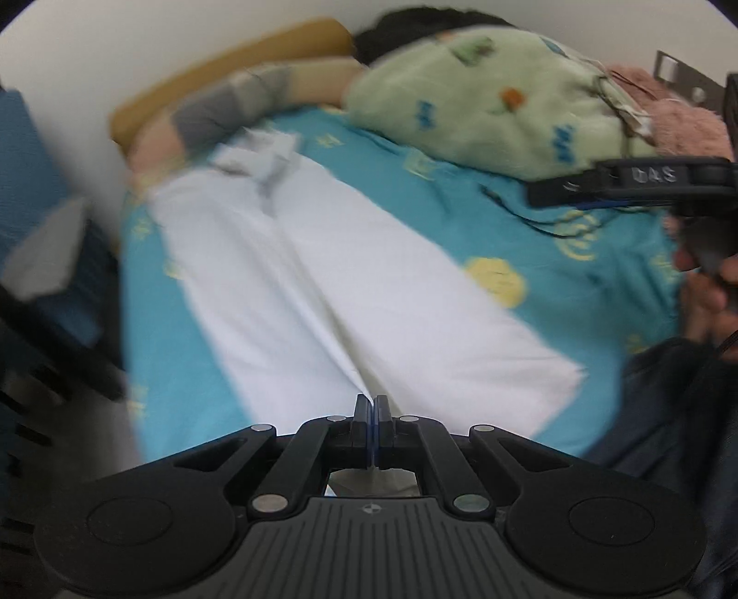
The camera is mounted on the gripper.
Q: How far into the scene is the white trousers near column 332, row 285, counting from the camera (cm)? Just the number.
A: 39.1
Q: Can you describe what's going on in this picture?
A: A white garment that looks like a pair of trousers is spread out on a bed with a patterned teal sheet. A black gripper fills the bottom of the view, and a hand at the right holds another black device. Pillows and some bundled fabric lie toward the far end of the bed.
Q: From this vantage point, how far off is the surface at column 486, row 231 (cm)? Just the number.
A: 42.2
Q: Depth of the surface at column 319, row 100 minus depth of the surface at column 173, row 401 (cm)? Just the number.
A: 38.2
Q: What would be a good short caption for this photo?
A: White garment laid out on a teal bed
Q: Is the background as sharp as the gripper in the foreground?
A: No, the background is blurrier.
